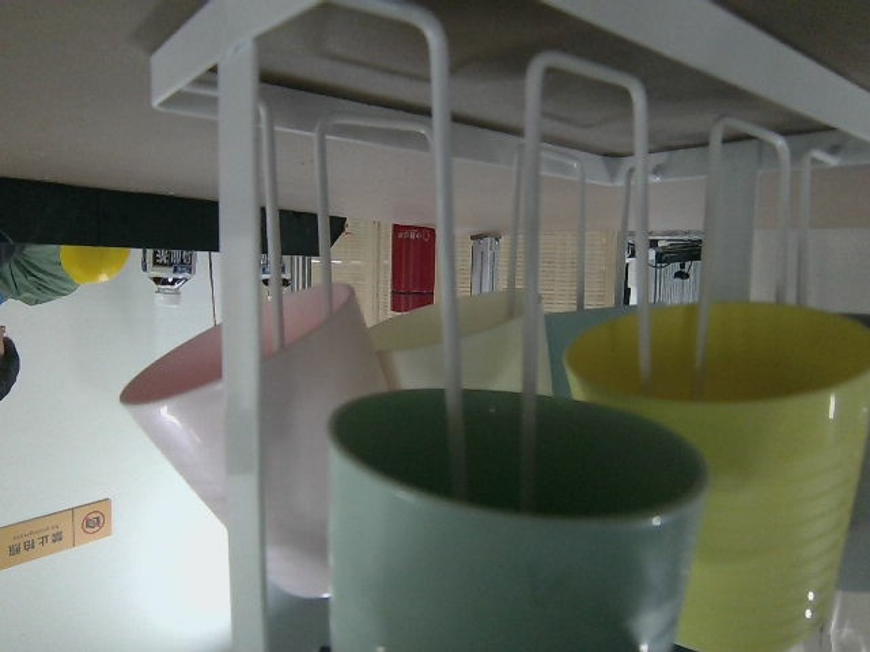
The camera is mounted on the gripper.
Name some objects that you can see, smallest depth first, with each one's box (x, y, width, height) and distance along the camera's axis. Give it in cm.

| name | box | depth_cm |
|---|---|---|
| green cup | [330, 390, 376, 262] | 10.0 |
| white metal cup rack | [152, 0, 718, 652] | 13.3 |
| yellow cup | [564, 303, 306, 349] | 13.6 |
| white metal cup rack | [521, 52, 130, 456] | 13.6 |
| pink cup | [120, 284, 266, 312] | 17.3 |
| white metal cup rack | [314, 114, 120, 174] | 19.5 |
| white metal cup rack | [795, 148, 44, 158] | 23.6 |
| yellow cup | [368, 291, 184, 104] | 25.5 |
| yellow ball | [60, 246, 69, 38] | 67.1 |

